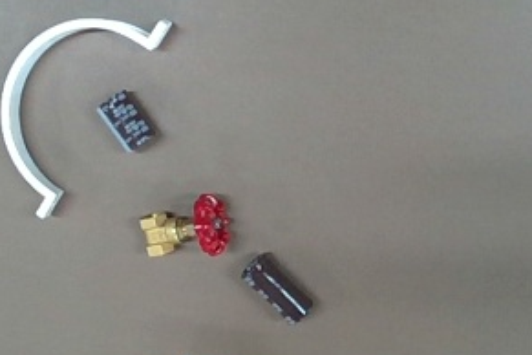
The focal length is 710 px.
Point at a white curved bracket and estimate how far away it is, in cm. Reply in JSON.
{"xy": [147, 37], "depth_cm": 58.0}
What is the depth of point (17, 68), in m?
0.594
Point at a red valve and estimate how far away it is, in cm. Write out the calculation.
Pixel: (212, 224)
Endpoints: (212, 194), (212, 255)
Apparent size = 255 - 194 = 61 px
True size ≈ 5.0 cm
Distance = focal length × true size / apparent size = 710 × 5.0 / 61 = 58.2 cm
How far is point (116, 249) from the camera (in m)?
0.634
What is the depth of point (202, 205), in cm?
58.1
